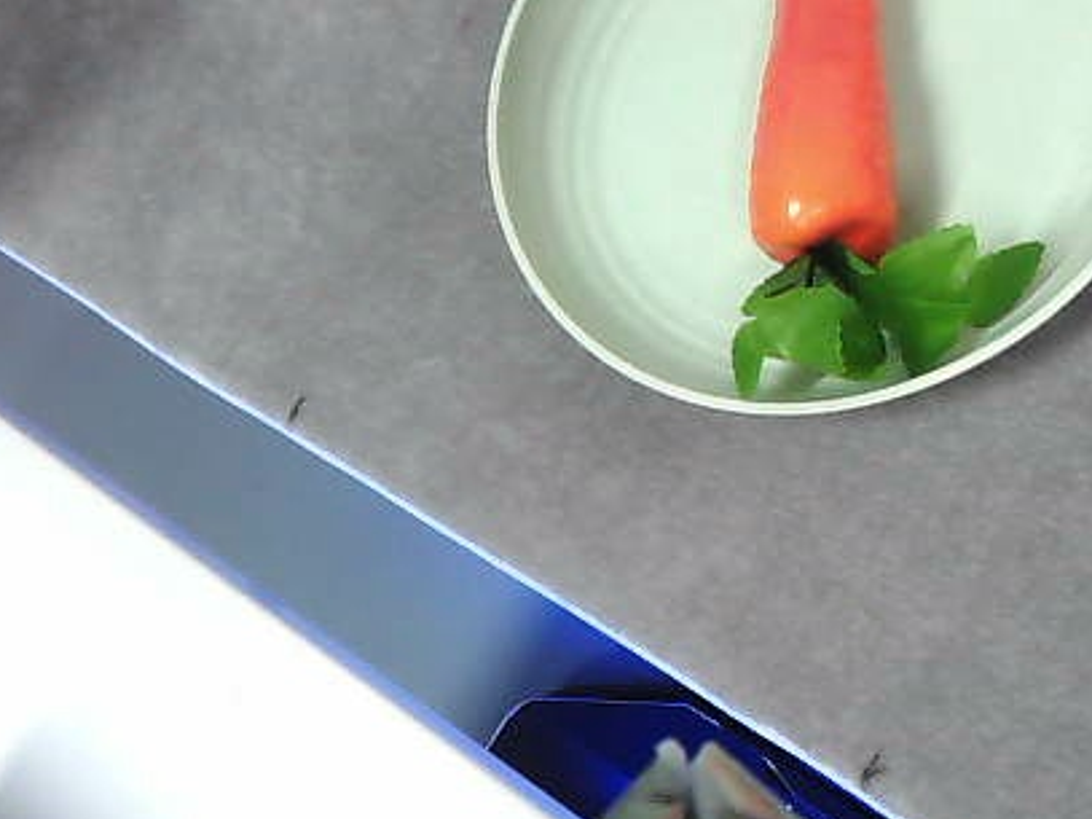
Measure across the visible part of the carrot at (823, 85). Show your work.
Physical size ≈ 3.2 cm
Edge pixels: (763, 85), (884, 85)
Size in pixels = 884 - 763 = 121 px
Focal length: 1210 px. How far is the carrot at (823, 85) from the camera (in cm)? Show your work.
Depth = focal length × physical size / size in pixels = 1210 × 3.2 / 121 = 32.0 cm
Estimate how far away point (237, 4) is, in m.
0.431
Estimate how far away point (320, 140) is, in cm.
41.0
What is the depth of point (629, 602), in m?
0.348
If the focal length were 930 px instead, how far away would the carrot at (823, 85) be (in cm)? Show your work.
Depth = focal length × physical size / size in pixels = 930 × 3.2 / 121 = 24.6 cm
